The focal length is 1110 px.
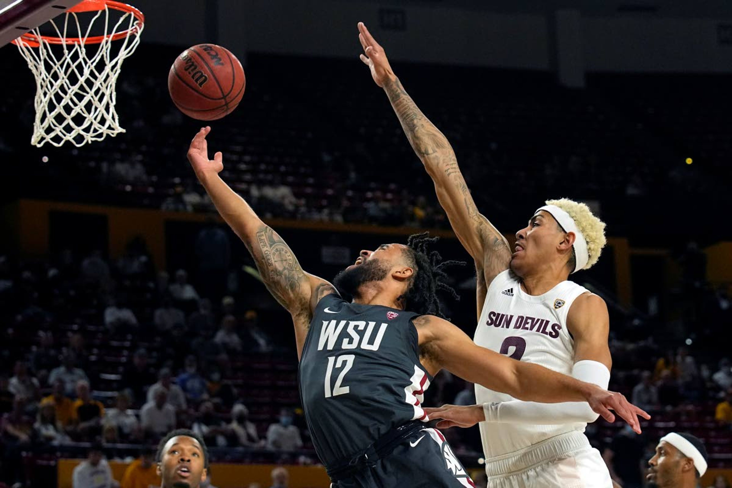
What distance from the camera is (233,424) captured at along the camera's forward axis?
1106 cm

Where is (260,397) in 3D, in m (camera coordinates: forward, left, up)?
(13.14, 1.25, -1.81)

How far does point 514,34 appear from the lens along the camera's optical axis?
24.6 meters

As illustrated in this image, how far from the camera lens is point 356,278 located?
4.03 m

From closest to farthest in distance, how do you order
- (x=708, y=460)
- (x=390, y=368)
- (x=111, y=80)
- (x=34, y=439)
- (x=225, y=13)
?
(x=390, y=368)
(x=111, y=80)
(x=34, y=439)
(x=708, y=460)
(x=225, y=13)

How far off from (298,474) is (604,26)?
17304mm

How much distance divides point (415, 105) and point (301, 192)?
13.2 metres

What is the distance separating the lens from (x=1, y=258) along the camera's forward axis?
14.2m

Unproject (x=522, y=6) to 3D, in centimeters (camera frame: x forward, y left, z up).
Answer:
(2475, -350, 530)

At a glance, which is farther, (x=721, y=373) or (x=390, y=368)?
(x=721, y=373)

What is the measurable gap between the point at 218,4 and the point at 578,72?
8.13 metres

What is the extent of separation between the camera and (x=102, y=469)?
9297 mm

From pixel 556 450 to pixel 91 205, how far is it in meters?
13.2

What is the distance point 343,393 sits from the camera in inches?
142

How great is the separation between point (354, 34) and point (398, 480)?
815 inches

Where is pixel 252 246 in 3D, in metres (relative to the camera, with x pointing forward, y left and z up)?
(4.24, 0.43, -0.01)

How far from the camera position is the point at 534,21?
81.1 feet

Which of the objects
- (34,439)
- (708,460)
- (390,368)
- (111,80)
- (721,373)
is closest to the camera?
(390,368)

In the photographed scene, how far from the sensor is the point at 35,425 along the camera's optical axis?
10047 millimetres

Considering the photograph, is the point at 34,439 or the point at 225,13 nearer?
the point at 34,439

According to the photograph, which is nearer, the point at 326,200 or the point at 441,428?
the point at 441,428

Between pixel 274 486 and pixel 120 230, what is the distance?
7898 mm

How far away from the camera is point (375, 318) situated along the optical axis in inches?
150
